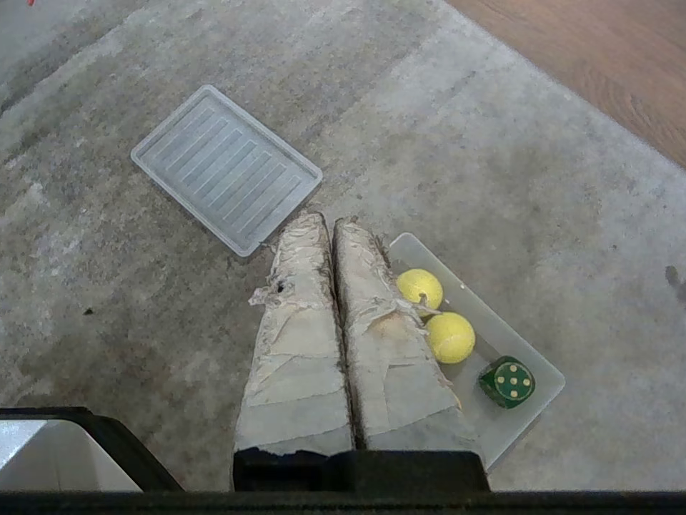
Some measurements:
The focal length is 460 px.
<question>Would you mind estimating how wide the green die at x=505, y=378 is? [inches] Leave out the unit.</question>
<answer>2.3</answer>
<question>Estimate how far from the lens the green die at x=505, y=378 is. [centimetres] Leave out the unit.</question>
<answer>55.6</answer>
